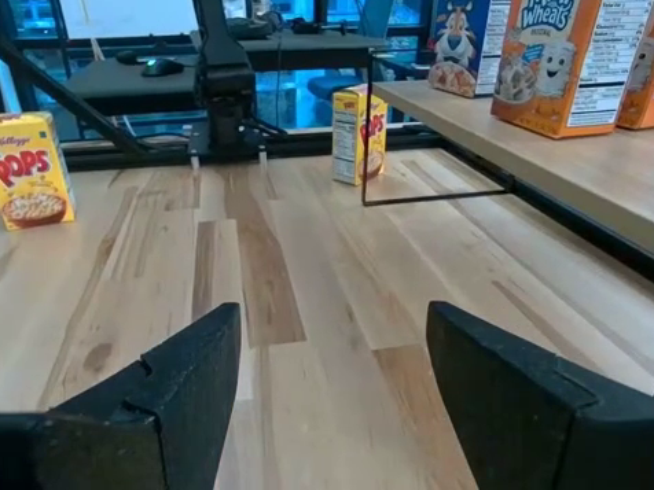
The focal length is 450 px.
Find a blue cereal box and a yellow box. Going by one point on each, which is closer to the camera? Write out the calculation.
Blue cereal box: at (470, 18), depth: about 38.1 cm
Yellow box: at (348, 121), depth: about 58.5 cm
Comparison: 38.1 < 58.5
Closer to the camera: blue cereal box
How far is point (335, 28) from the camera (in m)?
1.338
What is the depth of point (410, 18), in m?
3.385
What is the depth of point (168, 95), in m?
1.016
